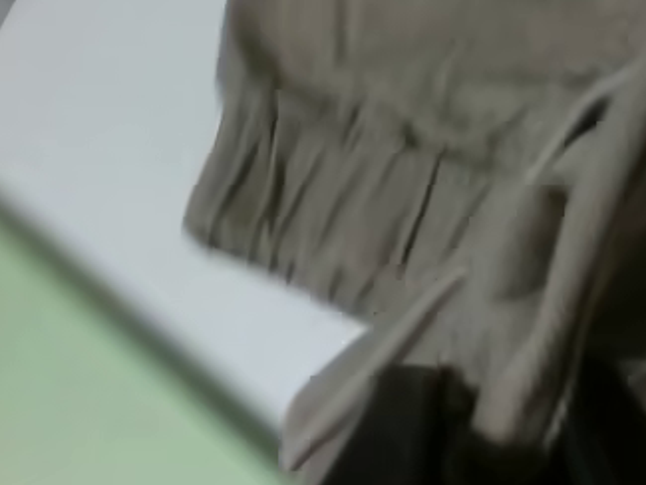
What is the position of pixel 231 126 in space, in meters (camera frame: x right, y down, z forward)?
(-0.029, -0.037, 0.382)

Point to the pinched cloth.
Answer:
(525,412)

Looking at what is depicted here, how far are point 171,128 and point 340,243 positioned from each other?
8.8 centimetres

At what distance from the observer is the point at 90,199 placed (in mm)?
425

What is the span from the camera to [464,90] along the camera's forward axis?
1.092 ft

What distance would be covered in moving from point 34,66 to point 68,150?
0.137ft

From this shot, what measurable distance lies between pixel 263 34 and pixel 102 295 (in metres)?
0.103

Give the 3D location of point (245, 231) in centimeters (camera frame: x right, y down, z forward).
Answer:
(-2.4, -0.3, 37.6)

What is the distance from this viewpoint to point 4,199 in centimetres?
45.0

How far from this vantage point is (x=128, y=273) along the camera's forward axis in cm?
40.8

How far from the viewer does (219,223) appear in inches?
15.05

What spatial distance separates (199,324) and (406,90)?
0.101 m

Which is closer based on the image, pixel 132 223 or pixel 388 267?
pixel 388 267

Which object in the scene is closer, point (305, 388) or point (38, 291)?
point (305, 388)

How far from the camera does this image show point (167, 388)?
1.266 feet

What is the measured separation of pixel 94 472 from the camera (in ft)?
1.293

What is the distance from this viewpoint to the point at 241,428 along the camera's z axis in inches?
14.43
